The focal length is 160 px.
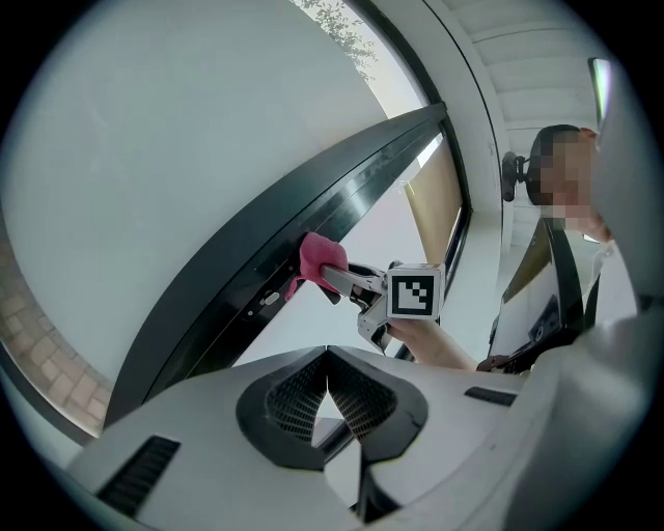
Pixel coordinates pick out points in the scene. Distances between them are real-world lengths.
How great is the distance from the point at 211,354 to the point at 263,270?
18.2 centimetres

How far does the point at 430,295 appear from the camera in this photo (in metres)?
0.159

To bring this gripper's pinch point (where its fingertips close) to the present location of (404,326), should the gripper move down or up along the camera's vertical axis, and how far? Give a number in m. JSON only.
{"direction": "down", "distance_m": 0.039}

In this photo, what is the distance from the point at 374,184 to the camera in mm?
352

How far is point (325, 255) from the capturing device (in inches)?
10.48

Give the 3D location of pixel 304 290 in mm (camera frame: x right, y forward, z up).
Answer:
(-61, 345, -67)

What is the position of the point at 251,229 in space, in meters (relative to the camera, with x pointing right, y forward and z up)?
(-0.121, 0.219, 0.048)

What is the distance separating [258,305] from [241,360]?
160 millimetres

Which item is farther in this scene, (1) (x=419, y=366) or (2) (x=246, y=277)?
(2) (x=246, y=277)

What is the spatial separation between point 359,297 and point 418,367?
160 mm

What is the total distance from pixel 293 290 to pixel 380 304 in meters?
0.174

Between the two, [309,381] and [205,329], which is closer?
[309,381]

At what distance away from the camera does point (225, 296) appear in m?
0.211

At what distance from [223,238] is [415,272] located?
25.7 centimetres

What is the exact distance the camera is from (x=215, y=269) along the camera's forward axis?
0.640 ft

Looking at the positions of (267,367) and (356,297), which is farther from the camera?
(356,297)

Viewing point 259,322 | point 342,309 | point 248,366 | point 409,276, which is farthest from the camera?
point 342,309

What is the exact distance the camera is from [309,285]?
351mm

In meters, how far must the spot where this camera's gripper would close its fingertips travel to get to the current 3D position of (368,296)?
0.116

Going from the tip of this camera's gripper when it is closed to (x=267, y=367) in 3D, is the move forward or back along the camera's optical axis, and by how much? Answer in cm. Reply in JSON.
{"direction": "back", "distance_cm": 4.3}

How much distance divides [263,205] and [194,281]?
0.499 feet

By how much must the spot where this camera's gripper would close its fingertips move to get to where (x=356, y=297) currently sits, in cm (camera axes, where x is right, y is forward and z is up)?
(2.8, 11.8, 0.0)

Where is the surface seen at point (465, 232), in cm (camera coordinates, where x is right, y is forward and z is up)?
(90.1, 86.3, 19.3)

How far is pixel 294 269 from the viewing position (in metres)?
0.284

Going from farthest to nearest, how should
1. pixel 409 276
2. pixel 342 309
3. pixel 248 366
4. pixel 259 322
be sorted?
pixel 342 309, pixel 259 322, pixel 409 276, pixel 248 366

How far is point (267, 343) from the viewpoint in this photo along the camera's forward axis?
31.3cm

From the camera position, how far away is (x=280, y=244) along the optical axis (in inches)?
9.85
